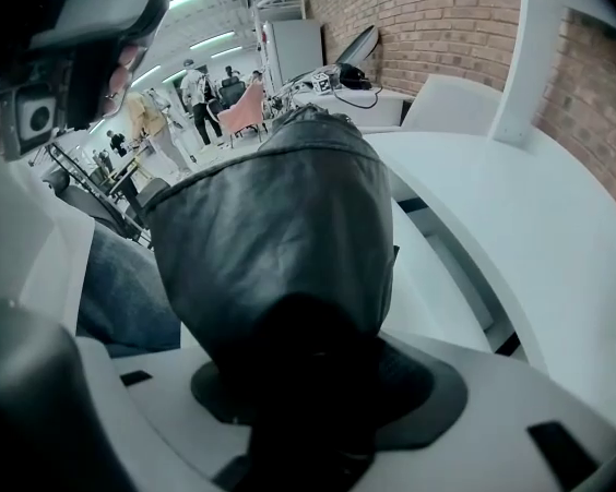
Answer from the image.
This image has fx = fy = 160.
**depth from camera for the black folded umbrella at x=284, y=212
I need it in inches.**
about 2.5 in

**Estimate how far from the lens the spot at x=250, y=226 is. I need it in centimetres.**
about 6.3 cm

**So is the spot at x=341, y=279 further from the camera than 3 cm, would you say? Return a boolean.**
true

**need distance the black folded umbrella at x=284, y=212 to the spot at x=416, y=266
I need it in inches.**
about 11.2 in

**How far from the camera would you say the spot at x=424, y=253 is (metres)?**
about 0.235 m

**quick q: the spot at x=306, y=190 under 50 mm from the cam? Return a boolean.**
false

